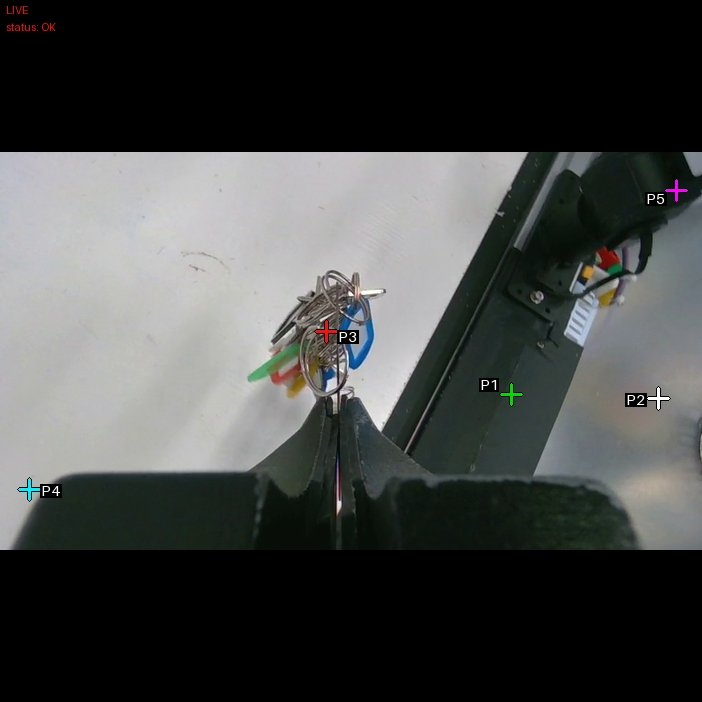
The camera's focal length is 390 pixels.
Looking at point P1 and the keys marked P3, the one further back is point P1.
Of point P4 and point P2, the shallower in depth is point P4.
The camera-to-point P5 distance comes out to 0.33 m.
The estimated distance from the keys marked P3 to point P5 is 0.36 m.
